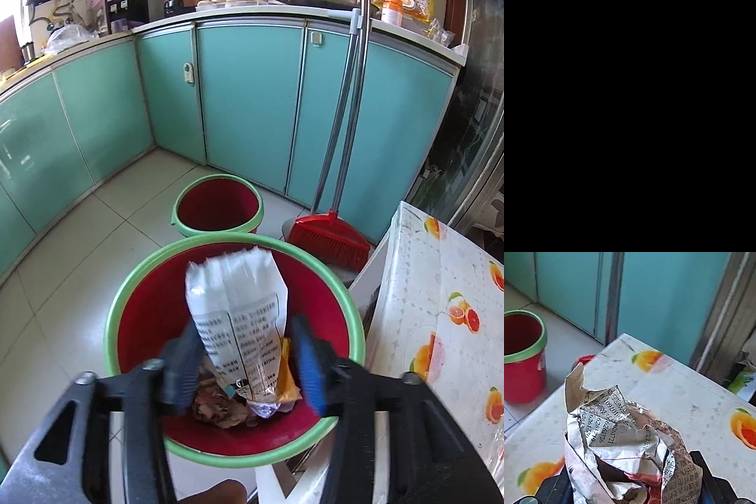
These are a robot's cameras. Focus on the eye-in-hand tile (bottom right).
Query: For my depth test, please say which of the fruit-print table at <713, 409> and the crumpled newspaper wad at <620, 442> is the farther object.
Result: the fruit-print table
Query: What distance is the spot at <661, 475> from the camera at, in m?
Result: 0.081 metres
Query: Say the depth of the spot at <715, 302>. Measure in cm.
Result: 37.8 centimetres
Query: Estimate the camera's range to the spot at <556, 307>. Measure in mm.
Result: 1114 millimetres
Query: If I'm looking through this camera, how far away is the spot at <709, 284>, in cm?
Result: 59.1 centimetres
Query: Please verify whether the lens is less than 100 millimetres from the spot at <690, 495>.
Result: yes
